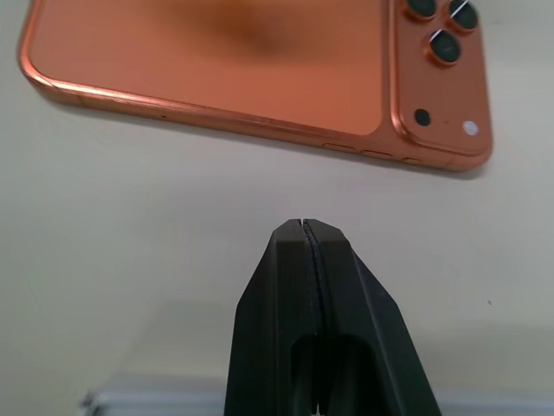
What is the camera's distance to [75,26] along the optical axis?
0.379ft

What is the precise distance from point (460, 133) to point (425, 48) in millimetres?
40

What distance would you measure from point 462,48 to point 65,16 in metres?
0.16

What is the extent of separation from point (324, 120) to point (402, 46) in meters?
0.05

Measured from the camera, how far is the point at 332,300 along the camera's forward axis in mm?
62

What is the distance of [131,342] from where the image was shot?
0.10 m

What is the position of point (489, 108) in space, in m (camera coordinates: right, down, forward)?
(0.094, -0.043, 0.147)

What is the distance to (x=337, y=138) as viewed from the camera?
0.13m

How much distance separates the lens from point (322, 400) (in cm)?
6.3

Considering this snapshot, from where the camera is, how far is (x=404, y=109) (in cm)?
13.6

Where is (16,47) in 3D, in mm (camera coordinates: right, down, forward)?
(-84, -53, 112)

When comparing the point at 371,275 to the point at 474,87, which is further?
the point at 474,87

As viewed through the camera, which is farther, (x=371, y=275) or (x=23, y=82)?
(x=23, y=82)

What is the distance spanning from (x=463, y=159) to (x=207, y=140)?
0.10 meters

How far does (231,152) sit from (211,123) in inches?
0.49

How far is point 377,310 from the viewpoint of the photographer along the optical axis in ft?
0.21

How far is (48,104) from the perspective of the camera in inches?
4.45

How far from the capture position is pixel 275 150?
127 mm

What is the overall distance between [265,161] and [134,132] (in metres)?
0.05

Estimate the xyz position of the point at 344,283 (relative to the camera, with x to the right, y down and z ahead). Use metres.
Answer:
(0.014, 0.015, 0.066)
